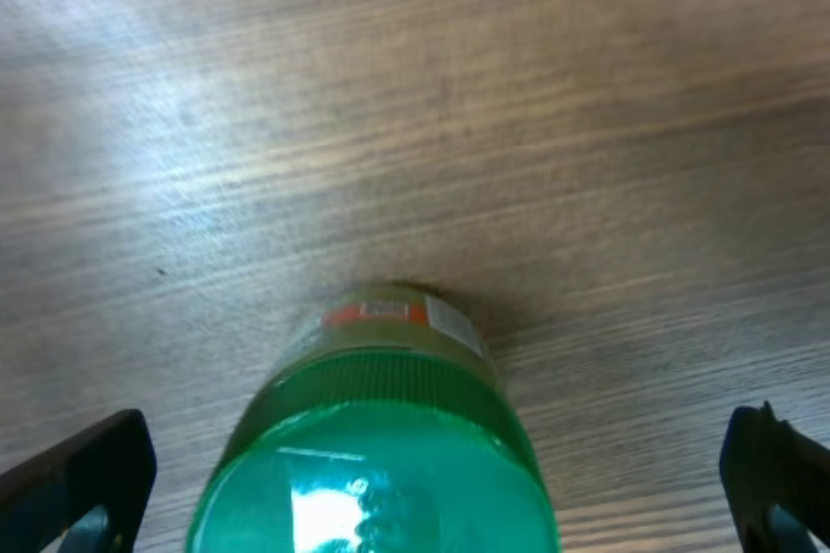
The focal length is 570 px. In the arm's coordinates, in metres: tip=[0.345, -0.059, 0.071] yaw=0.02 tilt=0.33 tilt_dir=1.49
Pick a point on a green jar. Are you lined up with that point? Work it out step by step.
Green jar: at (378, 462)
Going straight down, the gripper lands at: (434, 440)
Offset right in the picture ≈ -0.009 m
Offset up in the picture ≈ -0.004 m
Picture right, in the arm's axes = (cos(yaw), sin(yaw)) = (cos(0.02), sin(0.02)) = (1.000, 0.020)
Picture up, in the arm's axes = (-sin(yaw), cos(yaw)) = (-0.020, 1.000)
Move = offset right * picture right + offset up * picture up = -0.009 * (1.000, 0.020) + (-0.004) * (-0.020, 1.000) = (-0.009, -0.004) m
Target = tip + move = (0.345, -0.059) + (-0.009, -0.004) = (0.336, -0.063) m
Distance to move = sqrt((-0.009)^2 + (-0.004)^2) = 0.010 m
Lined up (within 0.02 m)? 0.010 < 0.02, so yes
